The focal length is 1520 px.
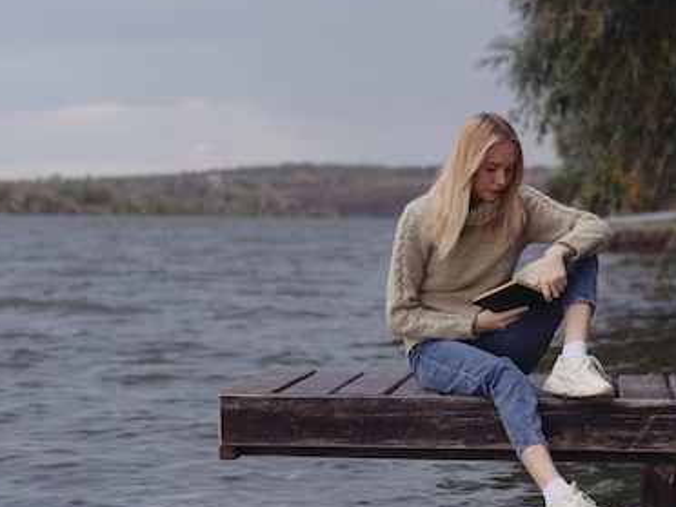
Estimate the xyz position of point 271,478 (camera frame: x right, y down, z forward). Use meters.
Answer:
(-0.40, 1.37, 9.24)

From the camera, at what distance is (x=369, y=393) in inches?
249

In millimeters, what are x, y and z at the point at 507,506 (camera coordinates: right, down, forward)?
(922, 1369, 8259)

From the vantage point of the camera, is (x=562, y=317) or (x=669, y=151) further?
(x=669, y=151)

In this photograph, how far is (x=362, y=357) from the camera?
17679 mm

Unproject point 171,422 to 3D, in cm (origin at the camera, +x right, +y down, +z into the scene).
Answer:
(-131, 133, 1196)

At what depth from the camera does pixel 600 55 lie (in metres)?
17.6

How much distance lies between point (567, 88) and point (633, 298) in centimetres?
718

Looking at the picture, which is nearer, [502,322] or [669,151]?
[502,322]

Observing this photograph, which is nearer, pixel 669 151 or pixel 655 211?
pixel 669 151

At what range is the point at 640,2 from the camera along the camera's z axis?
16905 mm

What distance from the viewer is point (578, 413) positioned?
608cm

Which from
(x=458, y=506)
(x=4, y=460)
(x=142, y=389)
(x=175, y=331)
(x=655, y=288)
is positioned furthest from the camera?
(x=655, y=288)

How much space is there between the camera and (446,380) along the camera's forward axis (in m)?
6.34

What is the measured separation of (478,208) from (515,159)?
0.30 m

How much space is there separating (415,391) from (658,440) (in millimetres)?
1032

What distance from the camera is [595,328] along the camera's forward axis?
1922cm

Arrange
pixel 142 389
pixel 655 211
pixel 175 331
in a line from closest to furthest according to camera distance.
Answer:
pixel 142 389
pixel 175 331
pixel 655 211

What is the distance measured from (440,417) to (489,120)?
123cm

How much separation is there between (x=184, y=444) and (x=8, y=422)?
6.26ft

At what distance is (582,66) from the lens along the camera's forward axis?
58.5ft

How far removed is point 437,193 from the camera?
6.36 metres

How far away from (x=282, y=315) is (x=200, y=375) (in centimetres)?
979
